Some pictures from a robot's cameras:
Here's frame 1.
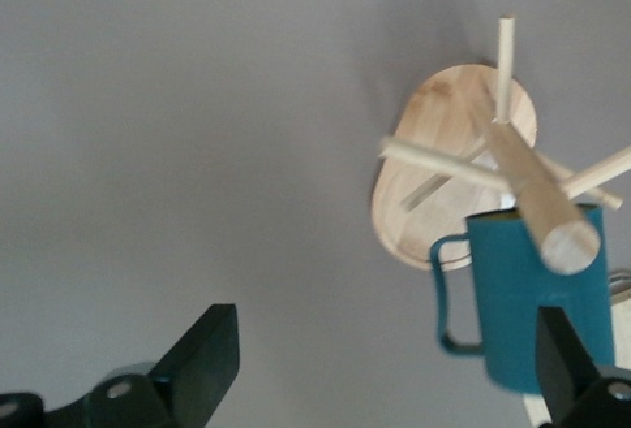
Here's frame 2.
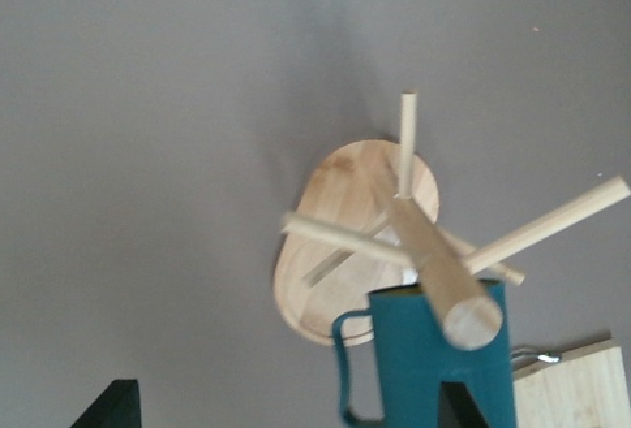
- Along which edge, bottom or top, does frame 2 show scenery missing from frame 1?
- top
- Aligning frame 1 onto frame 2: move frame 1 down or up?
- down
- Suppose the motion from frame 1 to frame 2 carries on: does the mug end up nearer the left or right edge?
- left
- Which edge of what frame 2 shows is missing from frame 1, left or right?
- right
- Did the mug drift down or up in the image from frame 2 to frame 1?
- up
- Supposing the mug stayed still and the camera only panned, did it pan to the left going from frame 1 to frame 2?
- no
